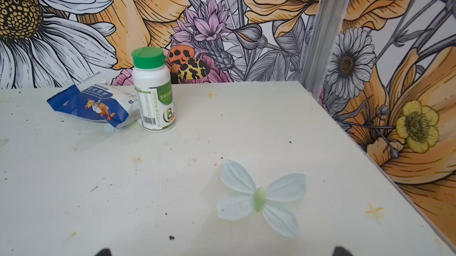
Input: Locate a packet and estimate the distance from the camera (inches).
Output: (91, 104), 12.7 in
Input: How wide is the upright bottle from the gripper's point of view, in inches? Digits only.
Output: 1.8
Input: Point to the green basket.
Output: No green basket in this image
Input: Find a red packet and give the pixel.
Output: No red packet in view
